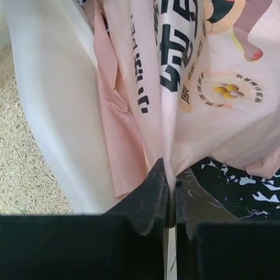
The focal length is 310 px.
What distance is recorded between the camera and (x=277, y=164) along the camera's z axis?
0.25m

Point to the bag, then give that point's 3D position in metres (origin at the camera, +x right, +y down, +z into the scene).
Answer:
[206, 54], at (0.041, -0.053, 0.183)

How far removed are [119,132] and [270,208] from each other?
0.529 feet

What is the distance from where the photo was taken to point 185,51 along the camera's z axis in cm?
12.8

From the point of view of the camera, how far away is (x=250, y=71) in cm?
17.4

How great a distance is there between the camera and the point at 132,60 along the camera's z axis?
7.40 inches

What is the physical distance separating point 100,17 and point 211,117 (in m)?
0.12

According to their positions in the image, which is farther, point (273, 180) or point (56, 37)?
point (273, 180)

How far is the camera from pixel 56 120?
0.587 feet

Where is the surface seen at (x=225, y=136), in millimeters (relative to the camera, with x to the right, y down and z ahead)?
(43, -2, 152)

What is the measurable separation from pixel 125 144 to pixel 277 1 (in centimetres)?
14.1

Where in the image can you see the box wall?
(42, 54)

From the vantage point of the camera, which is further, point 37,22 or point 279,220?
point 279,220

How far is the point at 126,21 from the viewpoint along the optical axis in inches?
7.54

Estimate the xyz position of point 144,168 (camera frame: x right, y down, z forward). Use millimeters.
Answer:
(3, 17, 187)

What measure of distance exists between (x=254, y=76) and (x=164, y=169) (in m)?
0.09

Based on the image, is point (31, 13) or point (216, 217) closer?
point (216, 217)

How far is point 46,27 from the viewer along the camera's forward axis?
21.6 cm

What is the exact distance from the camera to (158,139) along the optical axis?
0.15m
